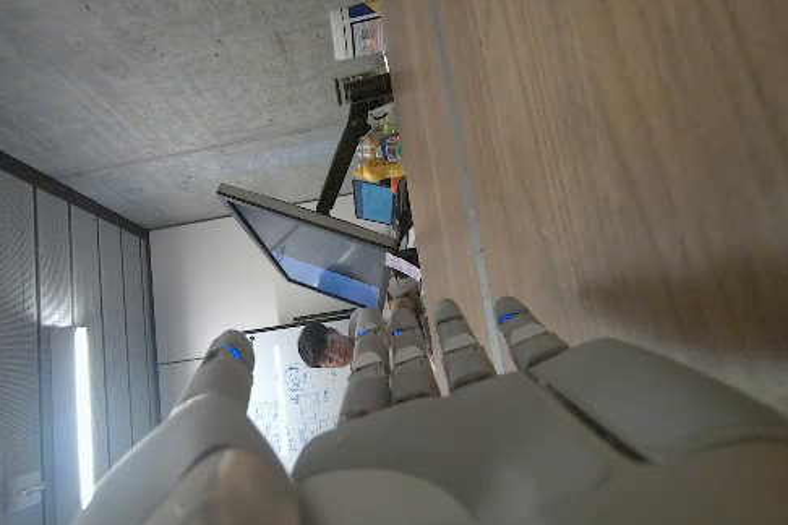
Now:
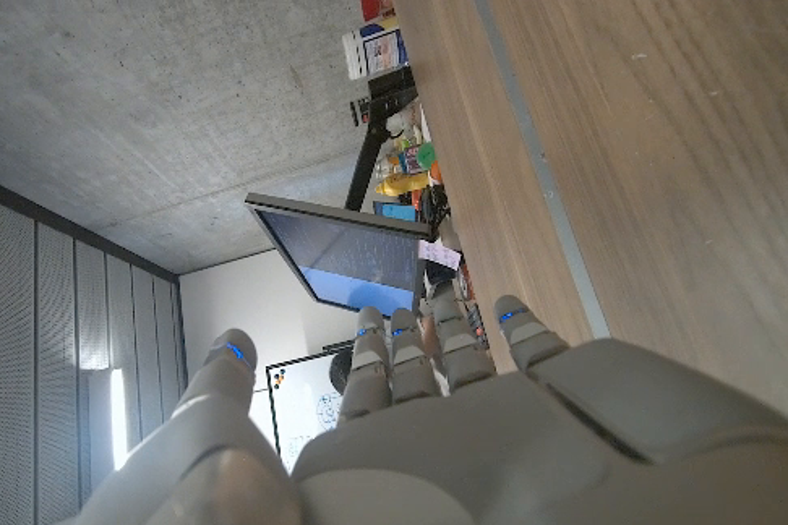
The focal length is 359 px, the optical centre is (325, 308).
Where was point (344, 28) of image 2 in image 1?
[333, 1]
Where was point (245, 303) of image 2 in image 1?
[219, 267]
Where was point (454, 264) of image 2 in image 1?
[416, 277]
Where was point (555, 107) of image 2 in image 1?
[492, 220]
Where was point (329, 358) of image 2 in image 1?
[299, 329]
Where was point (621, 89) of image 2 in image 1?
[534, 248]
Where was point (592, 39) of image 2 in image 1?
[519, 191]
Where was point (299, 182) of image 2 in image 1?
[278, 149]
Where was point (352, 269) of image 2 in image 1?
[323, 262]
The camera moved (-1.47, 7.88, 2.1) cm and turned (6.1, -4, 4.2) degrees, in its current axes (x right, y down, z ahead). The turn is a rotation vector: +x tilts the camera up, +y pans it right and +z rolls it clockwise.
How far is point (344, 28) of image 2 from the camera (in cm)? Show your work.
Match in image 1: (333, 1)
Lens distortion: small, but non-square pixels can throw off triangulation
Depth ~ 114.7 cm
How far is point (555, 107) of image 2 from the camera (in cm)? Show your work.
Match in image 1: (492, 220)
Lens distortion: small, but non-square pixels can throw off triangulation
Depth ~ 23.1 cm
